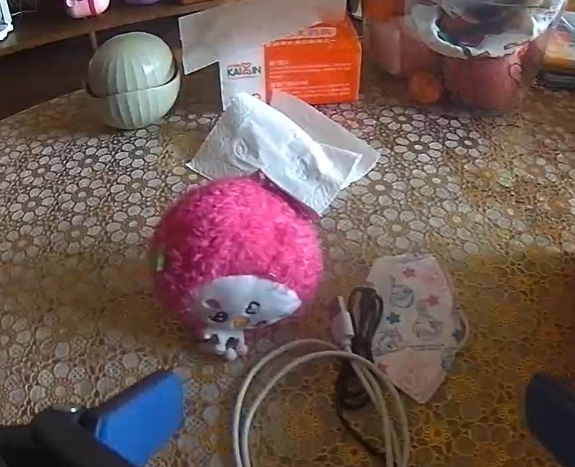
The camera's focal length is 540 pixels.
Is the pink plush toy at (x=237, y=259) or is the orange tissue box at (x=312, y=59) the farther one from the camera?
the orange tissue box
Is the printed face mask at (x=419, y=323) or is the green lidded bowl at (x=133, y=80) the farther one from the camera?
the green lidded bowl
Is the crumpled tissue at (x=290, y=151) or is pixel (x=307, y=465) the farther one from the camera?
the crumpled tissue at (x=290, y=151)
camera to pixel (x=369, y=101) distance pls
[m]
approximately 0.510 m
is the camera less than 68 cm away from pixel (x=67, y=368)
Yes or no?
yes
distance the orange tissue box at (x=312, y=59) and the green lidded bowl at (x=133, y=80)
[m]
approximately 0.160 m
